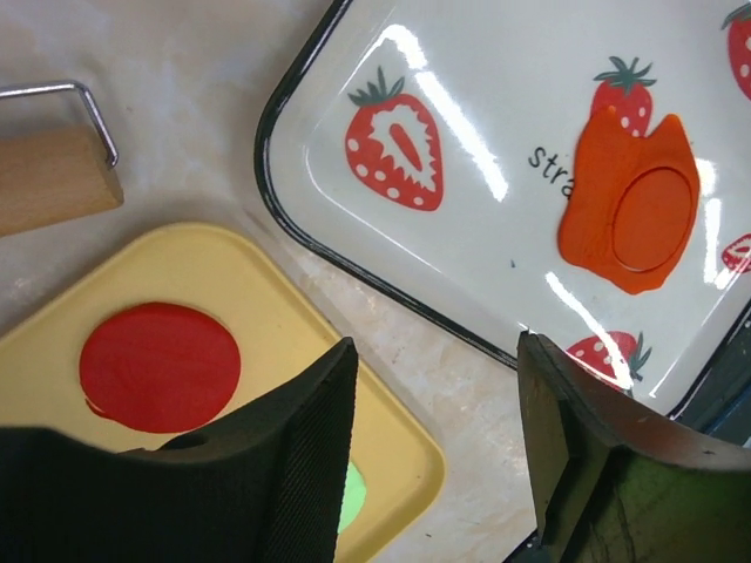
Suppose the metal handle at [20, 90] moved straight down the image without any sideways drift. Would it end up in the right half of the frame?
Answer:
no
Swiping the metal handle at [20, 90] toward the gripper: right or left, from the camera's view?
Answer:
right
With pixel rows counted downward from the top edge, which has the larger row number, the wooden rolling pin at [27, 182] or the metal handle at [20, 90]?
Answer:
the wooden rolling pin
